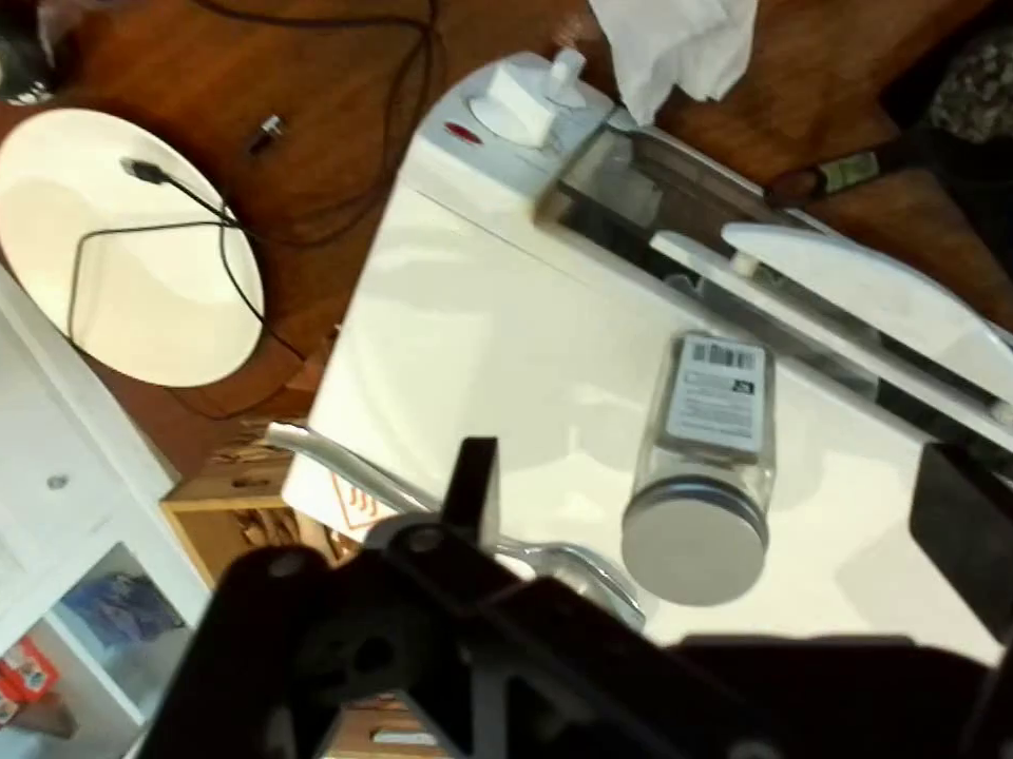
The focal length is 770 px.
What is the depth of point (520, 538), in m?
0.387
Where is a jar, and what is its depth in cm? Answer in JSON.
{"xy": [694, 520], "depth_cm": 22.3}
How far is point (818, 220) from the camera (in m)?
0.450
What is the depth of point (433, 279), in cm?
32.3
